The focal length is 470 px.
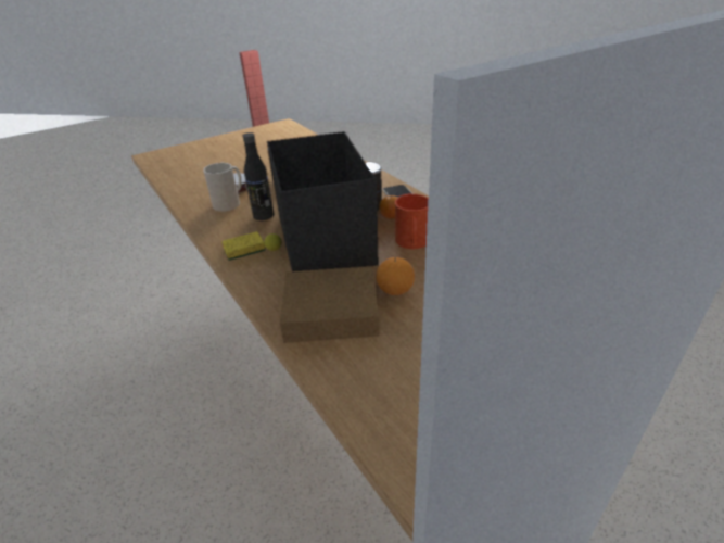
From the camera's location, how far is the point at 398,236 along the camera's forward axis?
3.784ft

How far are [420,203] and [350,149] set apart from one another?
0.221 m

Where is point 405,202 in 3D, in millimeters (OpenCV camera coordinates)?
(108, -173, 1169)

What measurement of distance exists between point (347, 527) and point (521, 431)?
1.060m

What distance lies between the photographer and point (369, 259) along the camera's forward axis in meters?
1.087

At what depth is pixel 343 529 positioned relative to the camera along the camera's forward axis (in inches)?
56.03

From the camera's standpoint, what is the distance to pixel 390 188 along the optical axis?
1.410 metres

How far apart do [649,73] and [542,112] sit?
123 millimetres

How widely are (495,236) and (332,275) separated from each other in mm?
671

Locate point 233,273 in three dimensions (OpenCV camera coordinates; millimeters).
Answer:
(-299, 3, 1104)

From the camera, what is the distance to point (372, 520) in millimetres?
1440

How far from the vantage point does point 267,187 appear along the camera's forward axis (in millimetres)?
1260

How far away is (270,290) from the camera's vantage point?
3.425 ft

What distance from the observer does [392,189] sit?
140.4cm

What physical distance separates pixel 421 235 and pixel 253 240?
16.31 inches

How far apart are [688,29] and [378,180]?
0.929 m

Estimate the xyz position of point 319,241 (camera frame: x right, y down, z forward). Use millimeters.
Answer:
(-92, -66, 1027)

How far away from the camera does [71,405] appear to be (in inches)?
73.12
